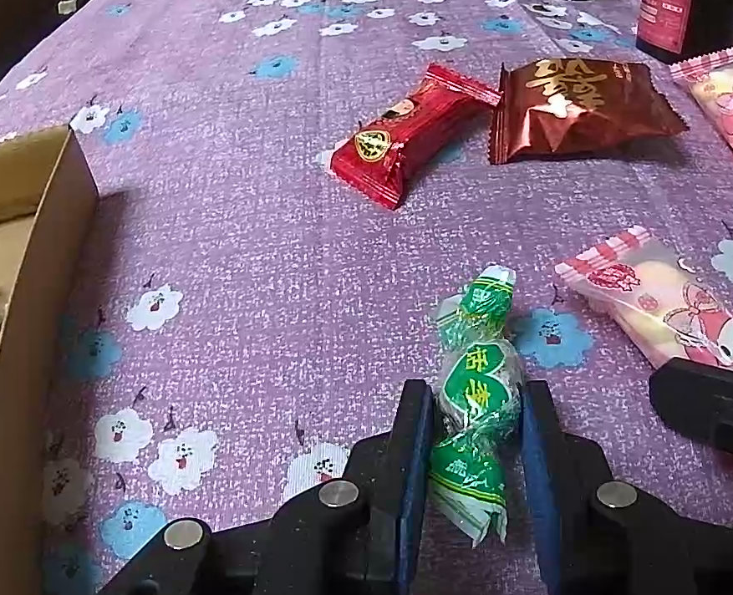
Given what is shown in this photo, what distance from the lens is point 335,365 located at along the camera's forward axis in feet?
0.471

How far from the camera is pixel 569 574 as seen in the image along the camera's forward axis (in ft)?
0.211

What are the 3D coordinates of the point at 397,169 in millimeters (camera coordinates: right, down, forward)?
(10, -44, 174)

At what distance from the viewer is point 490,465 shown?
101mm

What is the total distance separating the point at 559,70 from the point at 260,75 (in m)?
0.149

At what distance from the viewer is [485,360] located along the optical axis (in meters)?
0.115

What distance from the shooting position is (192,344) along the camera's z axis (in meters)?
0.154

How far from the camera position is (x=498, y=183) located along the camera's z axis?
177mm

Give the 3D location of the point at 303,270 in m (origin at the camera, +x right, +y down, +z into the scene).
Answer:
(-0.020, -0.009, 0.165)

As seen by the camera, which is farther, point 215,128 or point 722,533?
point 215,128

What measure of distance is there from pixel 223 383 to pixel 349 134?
0.373ft

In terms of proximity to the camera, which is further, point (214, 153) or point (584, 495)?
point (214, 153)

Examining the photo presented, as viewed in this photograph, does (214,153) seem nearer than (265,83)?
Yes

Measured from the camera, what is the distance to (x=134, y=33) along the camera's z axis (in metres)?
0.314

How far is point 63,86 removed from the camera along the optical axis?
0.276m

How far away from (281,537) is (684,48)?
0.266 metres

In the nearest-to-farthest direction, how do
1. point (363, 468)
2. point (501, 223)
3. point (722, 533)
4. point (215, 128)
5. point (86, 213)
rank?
point (722, 533) → point (363, 468) → point (501, 223) → point (86, 213) → point (215, 128)

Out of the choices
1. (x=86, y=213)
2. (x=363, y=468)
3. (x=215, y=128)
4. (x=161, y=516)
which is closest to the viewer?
(x=363, y=468)

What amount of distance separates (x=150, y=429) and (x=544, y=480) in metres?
0.109

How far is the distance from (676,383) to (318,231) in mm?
122

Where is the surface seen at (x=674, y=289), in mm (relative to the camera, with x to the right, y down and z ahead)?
(82, -1, 119)

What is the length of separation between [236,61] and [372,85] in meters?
0.090

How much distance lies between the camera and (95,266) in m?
0.180
